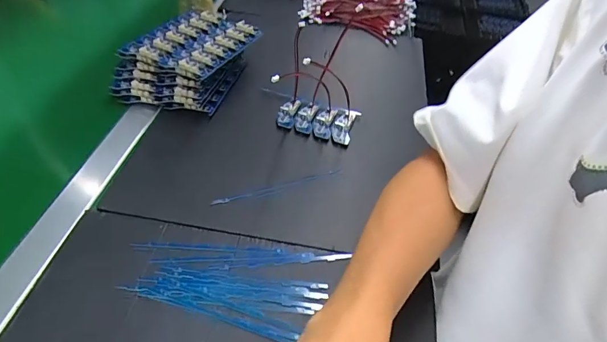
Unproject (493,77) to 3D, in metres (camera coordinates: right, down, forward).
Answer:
(0.148, -0.073, 0.310)

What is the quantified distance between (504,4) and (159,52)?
1.71 m

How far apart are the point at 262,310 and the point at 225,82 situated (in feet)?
1.12

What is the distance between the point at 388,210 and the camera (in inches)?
12.94

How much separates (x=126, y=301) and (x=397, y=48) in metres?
0.58

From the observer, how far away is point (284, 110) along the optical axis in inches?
21.33

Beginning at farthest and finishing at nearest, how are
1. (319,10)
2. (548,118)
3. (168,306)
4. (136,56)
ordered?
(319,10)
(136,56)
(168,306)
(548,118)

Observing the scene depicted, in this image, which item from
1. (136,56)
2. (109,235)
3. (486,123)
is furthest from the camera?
(136,56)

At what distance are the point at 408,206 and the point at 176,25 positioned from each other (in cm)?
43.1

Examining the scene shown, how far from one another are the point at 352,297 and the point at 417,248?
81mm

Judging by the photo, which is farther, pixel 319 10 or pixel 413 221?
pixel 319 10

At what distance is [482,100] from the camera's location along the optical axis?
308mm

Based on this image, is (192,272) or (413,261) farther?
(192,272)

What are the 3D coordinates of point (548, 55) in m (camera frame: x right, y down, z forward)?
(0.164, -0.077, 0.267)

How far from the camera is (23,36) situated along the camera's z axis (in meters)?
0.86

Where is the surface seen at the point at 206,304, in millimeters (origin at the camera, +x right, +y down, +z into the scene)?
(-87, 120, 359)

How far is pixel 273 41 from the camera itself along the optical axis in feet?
2.18

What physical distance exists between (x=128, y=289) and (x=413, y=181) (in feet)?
0.90

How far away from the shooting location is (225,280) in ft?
1.23

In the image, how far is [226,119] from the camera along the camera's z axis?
55.0 centimetres

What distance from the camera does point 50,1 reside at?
0.83 m

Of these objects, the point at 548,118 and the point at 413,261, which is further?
the point at 413,261

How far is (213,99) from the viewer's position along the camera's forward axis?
1.823ft
